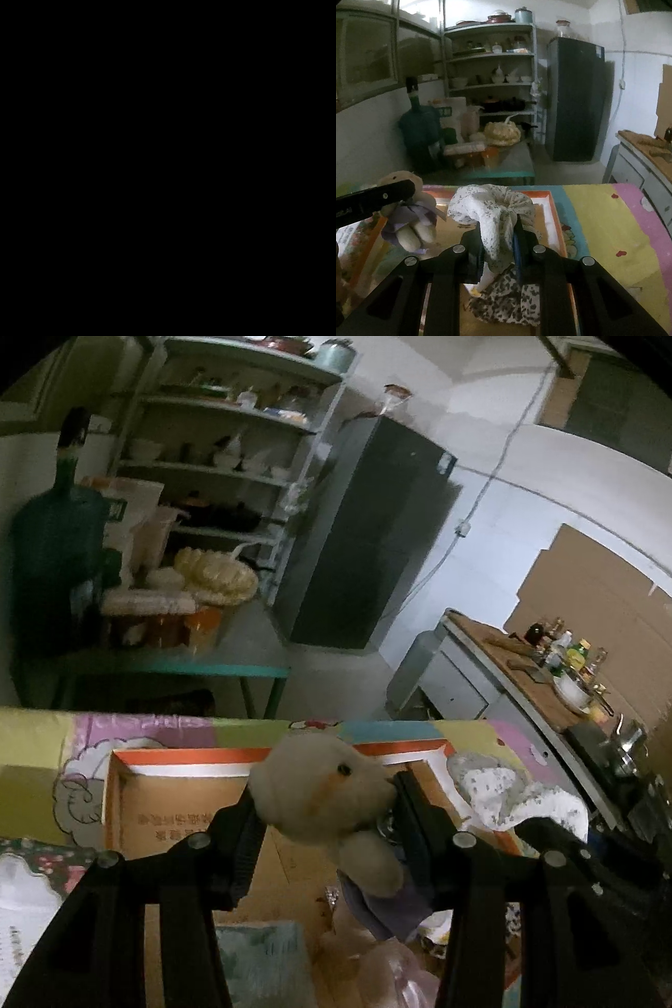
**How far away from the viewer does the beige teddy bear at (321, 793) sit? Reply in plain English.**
The beige teddy bear at (321, 793) is at a depth of 92 mm.

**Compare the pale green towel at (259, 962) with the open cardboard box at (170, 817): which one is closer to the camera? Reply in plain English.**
Of the pale green towel at (259, 962) and the open cardboard box at (170, 817), the camera is closer to the pale green towel.

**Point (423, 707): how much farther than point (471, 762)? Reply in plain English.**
How much farther point (423, 707) is than point (471, 762) from the camera: 1152 mm.

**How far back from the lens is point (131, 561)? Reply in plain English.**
Point (131, 561) is at a depth of 922 mm.

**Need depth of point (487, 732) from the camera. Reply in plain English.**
Point (487, 732) is at a depth of 420 mm.

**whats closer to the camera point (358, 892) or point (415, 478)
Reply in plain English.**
Looking at point (358, 892) and point (415, 478), what sits nearer the lens is point (358, 892).

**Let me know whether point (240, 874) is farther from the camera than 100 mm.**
no

